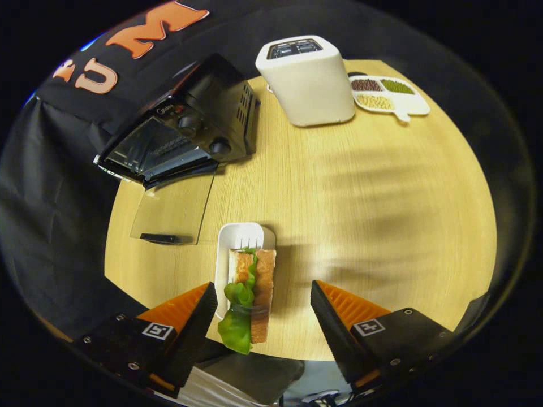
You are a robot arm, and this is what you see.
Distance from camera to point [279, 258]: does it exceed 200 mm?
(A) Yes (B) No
(A)
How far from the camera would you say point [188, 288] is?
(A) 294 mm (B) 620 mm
(A)
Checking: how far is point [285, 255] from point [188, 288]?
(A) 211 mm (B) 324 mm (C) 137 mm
(A)
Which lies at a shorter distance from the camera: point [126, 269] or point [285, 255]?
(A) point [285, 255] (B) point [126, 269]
(A)
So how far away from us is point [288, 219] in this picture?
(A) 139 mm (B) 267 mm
(B)
